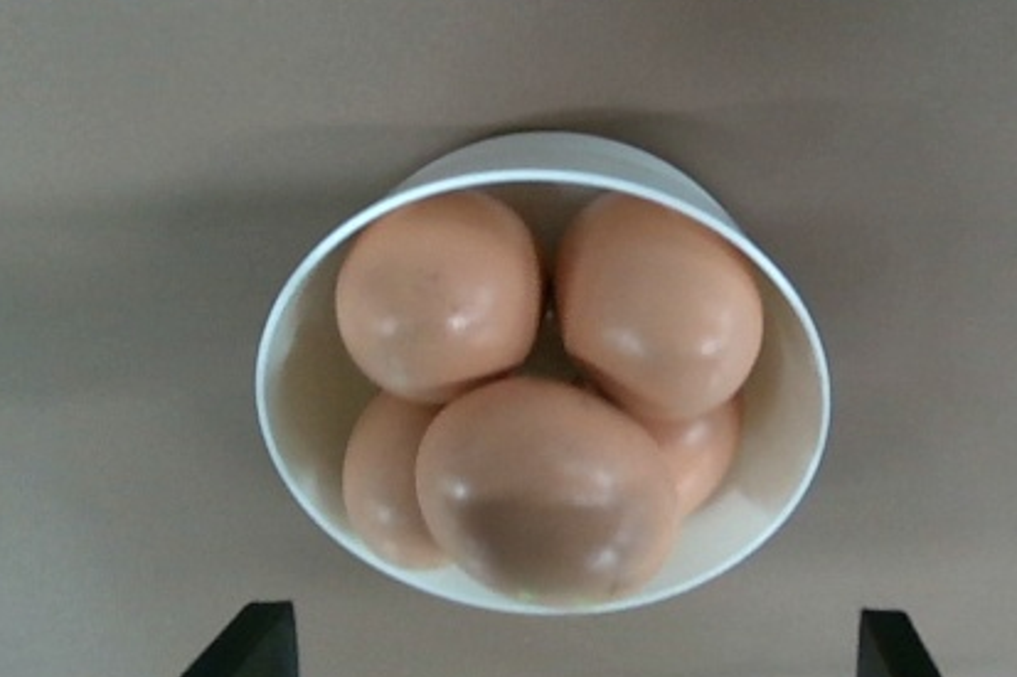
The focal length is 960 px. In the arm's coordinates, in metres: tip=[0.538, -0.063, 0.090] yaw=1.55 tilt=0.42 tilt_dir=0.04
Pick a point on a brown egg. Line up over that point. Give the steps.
Brown egg: at (547, 493)
Going straight down, the gripper lands at: (587, 561)
Offset right in the image ~ -0.006 m
Offset up in the image ~ 0.014 m
Image right, in the arm's axes = (cos(yaw), sin(yaw)) = (cos(1.55), sin(1.55)) = (0.021, 1.000)
Image up, in the arm's axes = (-sin(yaw), cos(yaw)) = (-1.000, 0.021)
Move = offset right * image right + offset up * image up = -0.006 * (0.021, 1.000) + 0.014 * (-1.000, 0.021) = (-0.014, -0.006) m
Target = tip + move = (0.538, -0.063) + (-0.014, -0.006) = (0.524, -0.069) m
Distance to move = sqrt((-0.014)**2 + (-0.006)**2) = 0.015 m
Lined up already (within 0.02 m)? 0.015 < 0.02, so yes
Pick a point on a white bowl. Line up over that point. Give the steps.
White bowl: at (547, 173)
Going straight down, the gripper lands at: (587, 561)
Offset right in the image ~ -0.004 m
Offset up in the image ~ 0.064 m
Image right, in the arm's axes = (cos(yaw), sin(yaw)) = (cos(1.55), sin(1.55)) = (0.021, 1.000)
Image up, in the arm's axes = (-sin(yaw), cos(yaw)) = (-1.000, 0.021)
Move = offset right * image right + offset up * image up = -0.004 * (0.021, 1.000) + 0.064 * (-1.000, 0.021) = (-0.064, -0.003) m
Target = tip + move = (0.538, -0.063) + (-0.064, -0.003) = (0.474, -0.066) m
Distance to move = sqrt((-0.064)**2 + (-0.003)**2) = 0.064 m
Lined up already (within 0.02 m)? 0.064 >= 0.02, so no
